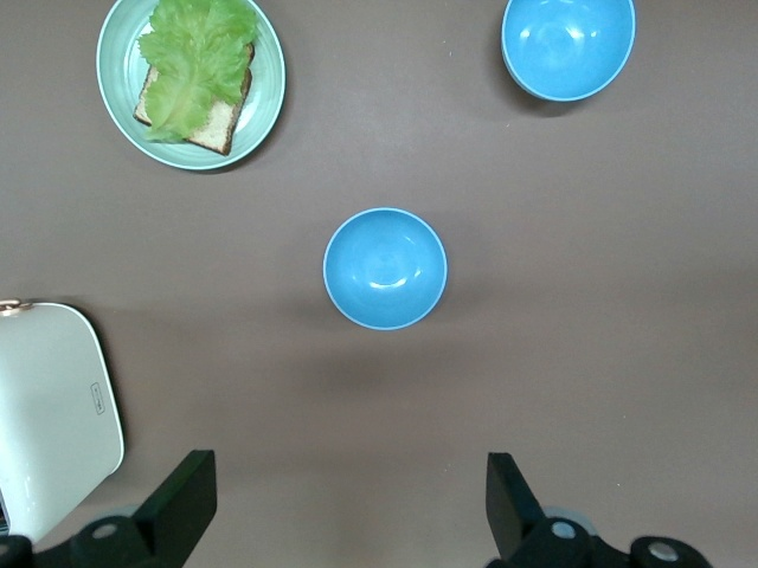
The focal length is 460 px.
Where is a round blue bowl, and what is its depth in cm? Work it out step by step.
Location: (385, 260)
Opposite edges: (323, 269), (447, 269)
Size in the image = 447 - 323 = 124 px
Physical size ≈ 13.5 cm
Distance from the camera = focal length · physical size / size in the image = 460 · 13.5 / 124 = 50.1 cm
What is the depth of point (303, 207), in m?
0.54
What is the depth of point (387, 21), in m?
0.50
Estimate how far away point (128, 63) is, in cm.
49.4
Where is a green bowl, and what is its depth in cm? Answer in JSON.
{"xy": [122, 65], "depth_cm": 49.3}
